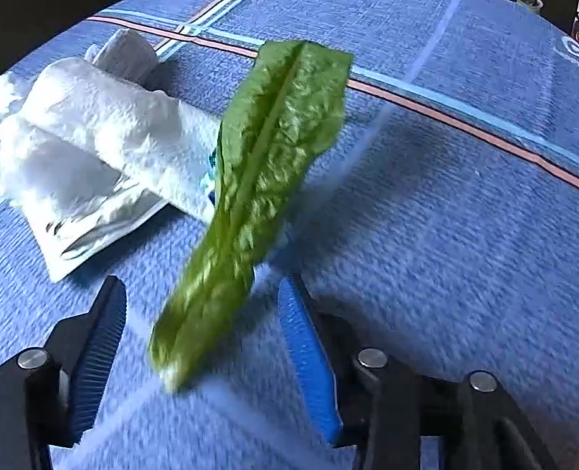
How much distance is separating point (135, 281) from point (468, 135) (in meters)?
0.16

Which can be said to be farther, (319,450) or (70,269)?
(70,269)

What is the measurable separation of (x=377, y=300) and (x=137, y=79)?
18.2cm

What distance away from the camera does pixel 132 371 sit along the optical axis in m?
0.13

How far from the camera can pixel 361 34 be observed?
0.706 feet

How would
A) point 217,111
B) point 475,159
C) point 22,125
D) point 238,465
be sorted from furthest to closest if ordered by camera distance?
point 217,111 → point 475,159 → point 22,125 → point 238,465

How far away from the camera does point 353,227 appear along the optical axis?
5.90 inches

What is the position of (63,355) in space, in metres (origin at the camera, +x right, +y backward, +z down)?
(-0.049, -0.074, 0.029)

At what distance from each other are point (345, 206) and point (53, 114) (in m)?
0.13

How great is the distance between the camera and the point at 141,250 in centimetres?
15.3

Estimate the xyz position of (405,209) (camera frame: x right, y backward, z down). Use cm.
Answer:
(4.7, -15.2, -0.9)

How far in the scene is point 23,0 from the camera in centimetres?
43.7

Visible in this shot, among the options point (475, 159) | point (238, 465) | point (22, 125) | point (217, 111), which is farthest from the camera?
point (217, 111)

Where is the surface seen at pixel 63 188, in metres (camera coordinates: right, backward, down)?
(-0.100, -0.151, -0.019)

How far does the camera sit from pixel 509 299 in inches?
5.01

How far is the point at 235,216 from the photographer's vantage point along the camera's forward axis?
124 millimetres

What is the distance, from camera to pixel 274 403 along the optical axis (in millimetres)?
119

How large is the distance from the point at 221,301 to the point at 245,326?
0.053 ft

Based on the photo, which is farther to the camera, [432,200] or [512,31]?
[512,31]

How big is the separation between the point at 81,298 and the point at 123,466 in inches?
2.85

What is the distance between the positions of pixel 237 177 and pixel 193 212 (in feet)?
0.12

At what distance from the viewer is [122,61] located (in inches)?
7.46
